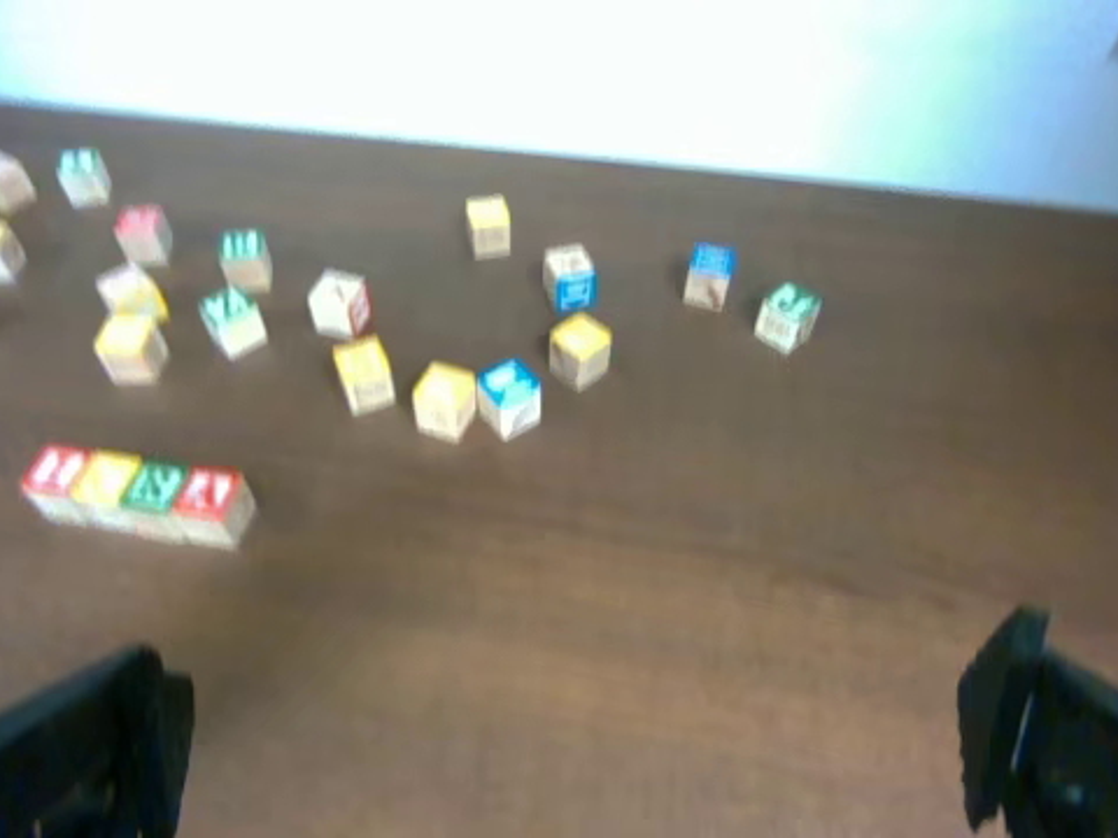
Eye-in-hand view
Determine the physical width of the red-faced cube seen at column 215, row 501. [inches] Maybe 1.5in.
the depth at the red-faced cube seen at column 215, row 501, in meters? 0.414m or so.
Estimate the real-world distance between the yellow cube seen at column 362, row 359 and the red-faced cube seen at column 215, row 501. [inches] approx 5.0in
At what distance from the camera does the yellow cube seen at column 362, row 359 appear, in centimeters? The camera is 48.4cm from the yellow cube seen at column 362, row 359.
